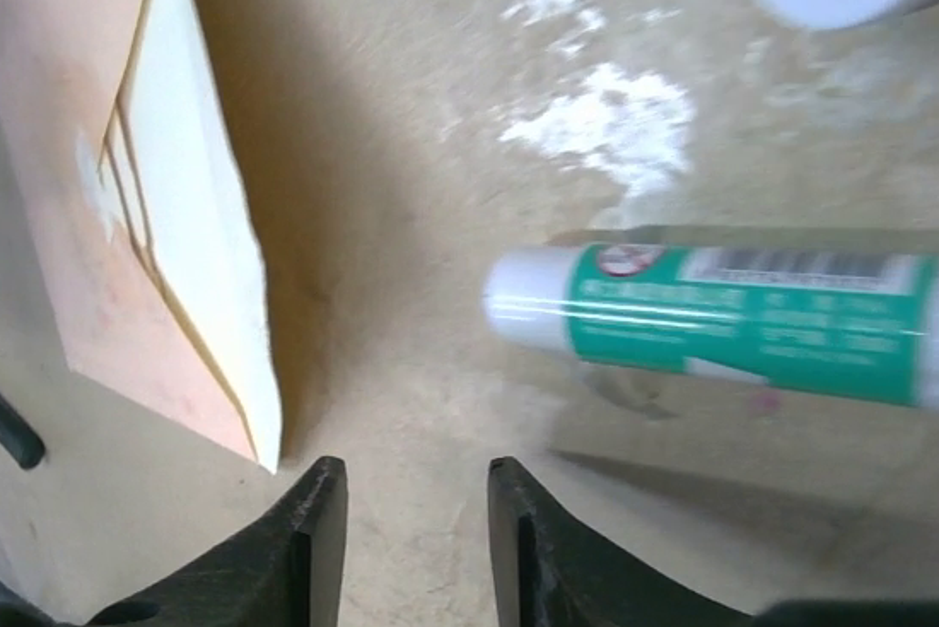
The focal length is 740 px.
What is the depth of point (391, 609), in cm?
22.3
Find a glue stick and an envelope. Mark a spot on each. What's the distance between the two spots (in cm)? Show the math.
Glue stick: pixel (907, 330), depth: about 8.7 cm
Envelope: pixel (93, 45), depth: about 19.8 cm
Difference in the image plane: about 17.0 cm
Depth difference = 19.8 - 8.7 = 11.1 cm
Distance = sqrt(difference in the image plane^2 + depth difference^2) = sqrt(17.0^2 + 11.1^2) = 20.3 cm
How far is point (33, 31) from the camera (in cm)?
21.6
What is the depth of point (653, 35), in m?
0.108
